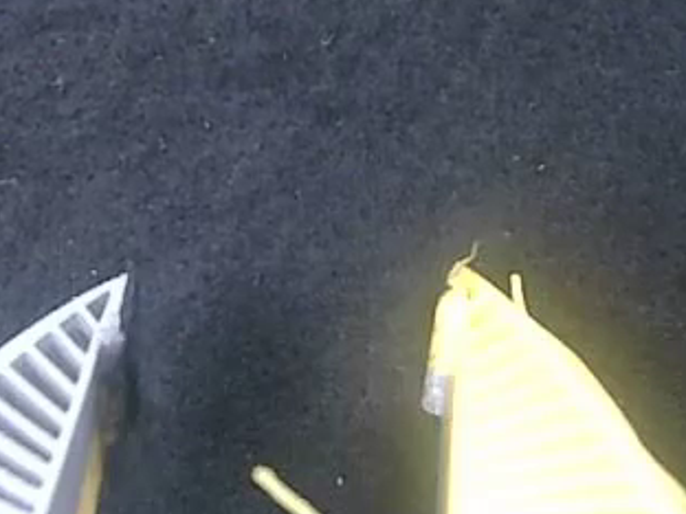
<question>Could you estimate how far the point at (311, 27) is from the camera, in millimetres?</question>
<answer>161 mm</answer>
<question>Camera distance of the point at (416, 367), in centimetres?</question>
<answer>15.8 cm</answer>
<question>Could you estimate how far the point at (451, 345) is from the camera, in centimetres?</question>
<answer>12.3 cm</answer>
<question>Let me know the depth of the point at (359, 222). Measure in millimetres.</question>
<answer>159 mm</answer>
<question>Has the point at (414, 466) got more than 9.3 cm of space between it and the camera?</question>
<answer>yes</answer>
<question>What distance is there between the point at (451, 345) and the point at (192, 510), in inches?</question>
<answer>2.0 in</answer>
